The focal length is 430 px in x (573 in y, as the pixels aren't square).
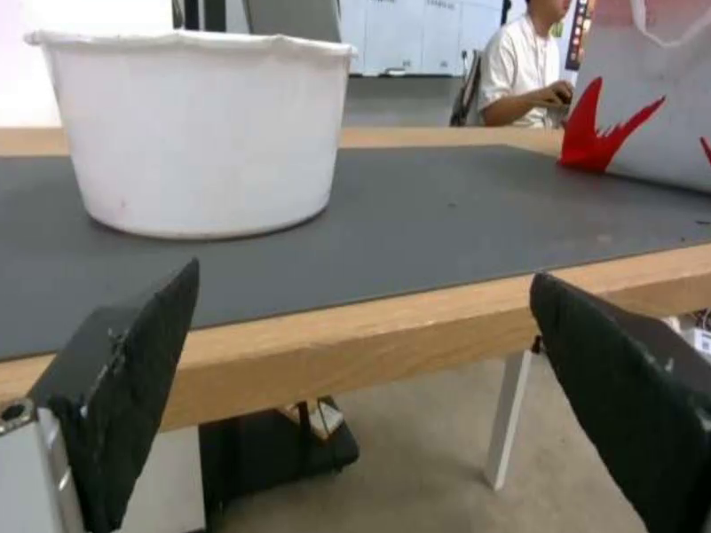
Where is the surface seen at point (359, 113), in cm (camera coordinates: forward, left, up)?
(322.6, -2.2, 84.0)

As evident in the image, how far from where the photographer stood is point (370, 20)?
9.674 feet

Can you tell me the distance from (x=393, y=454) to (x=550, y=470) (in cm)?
48.2

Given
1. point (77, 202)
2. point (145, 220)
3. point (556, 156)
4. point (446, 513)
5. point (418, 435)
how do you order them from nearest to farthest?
point (145, 220) < point (77, 202) < point (556, 156) < point (446, 513) < point (418, 435)

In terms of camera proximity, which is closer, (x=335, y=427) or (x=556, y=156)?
(x=556, y=156)

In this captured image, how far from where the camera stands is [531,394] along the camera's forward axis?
1.69m

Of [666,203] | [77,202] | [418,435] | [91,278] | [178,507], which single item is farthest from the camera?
[418,435]

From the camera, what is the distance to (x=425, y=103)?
11.269ft

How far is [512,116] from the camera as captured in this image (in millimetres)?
2058

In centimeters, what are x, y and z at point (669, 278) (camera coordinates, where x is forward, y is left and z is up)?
(29.6, -20.7, -0.7)

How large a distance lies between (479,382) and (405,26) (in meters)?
2.10

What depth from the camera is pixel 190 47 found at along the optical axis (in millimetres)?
233

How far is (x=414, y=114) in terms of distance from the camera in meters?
3.41

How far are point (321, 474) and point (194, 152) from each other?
3.629ft

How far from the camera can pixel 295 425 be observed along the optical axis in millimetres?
1307

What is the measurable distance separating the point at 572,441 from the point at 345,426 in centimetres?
76.5

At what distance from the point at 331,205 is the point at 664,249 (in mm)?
257

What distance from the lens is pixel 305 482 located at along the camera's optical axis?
1.21 metres

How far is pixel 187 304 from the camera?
11.8 centimetres

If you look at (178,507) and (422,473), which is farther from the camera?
(422,473)

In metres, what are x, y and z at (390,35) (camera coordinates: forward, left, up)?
(3.029, -0.233, 1.186)

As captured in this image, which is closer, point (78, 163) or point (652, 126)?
point (78, 163)

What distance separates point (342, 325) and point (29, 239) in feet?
0.70
